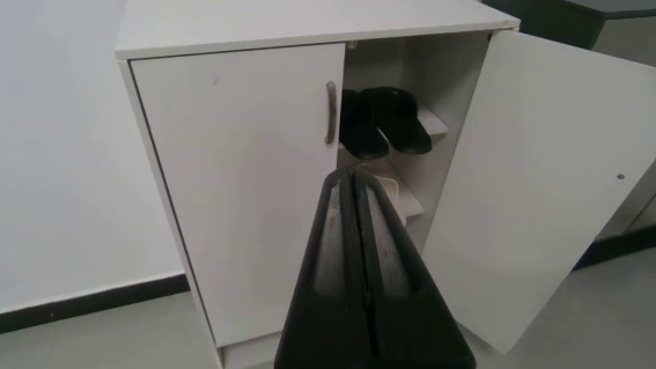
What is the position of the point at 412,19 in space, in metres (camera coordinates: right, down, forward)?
(0.113, -0.222, 0.518)

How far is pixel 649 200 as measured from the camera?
3.692ft

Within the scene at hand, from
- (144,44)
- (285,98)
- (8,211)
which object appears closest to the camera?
(144,44)

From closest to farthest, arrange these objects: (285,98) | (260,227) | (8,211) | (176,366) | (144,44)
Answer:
(144,44)
(285,98)
(260,227)
(8,211)
(176,366)

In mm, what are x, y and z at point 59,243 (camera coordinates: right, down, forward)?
(-623, 137, 861)

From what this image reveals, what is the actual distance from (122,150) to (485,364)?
1.037 meters

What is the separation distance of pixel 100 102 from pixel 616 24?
898mm

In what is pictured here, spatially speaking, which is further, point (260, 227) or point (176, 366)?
point (176, 366)

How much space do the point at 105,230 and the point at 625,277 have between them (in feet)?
5.302

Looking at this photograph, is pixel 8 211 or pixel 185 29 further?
pixel 8 211

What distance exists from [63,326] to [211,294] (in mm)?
593

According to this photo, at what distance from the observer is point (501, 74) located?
0.590 metres

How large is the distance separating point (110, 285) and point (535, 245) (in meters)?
1.005

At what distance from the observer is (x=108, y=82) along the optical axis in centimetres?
68.7

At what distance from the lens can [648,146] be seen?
51.1 cm

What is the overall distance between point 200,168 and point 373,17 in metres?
0.309

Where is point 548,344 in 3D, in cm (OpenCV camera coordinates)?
(64.8, 46.9, 111.2)

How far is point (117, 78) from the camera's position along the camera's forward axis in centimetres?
67.8

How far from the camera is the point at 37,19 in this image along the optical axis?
0.605 metres

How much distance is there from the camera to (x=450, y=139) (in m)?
0.737

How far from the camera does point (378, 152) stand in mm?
643

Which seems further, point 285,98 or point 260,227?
point 260,227

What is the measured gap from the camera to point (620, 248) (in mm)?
1372
